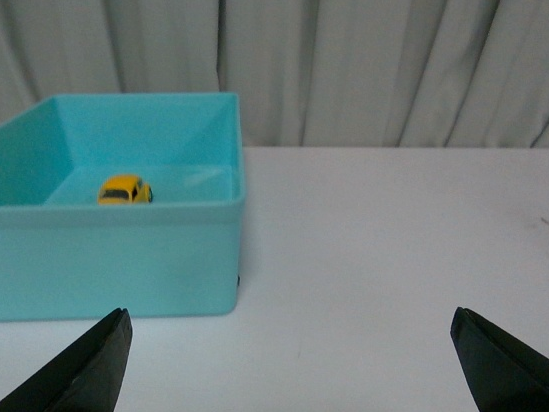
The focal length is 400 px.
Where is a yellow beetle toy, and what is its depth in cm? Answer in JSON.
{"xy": [125, 189], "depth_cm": 45.0}
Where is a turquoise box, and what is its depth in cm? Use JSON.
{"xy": [90, 262], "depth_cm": 28.7}
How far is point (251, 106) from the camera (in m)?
0.610
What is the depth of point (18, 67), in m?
0.561
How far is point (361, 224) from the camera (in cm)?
48.0
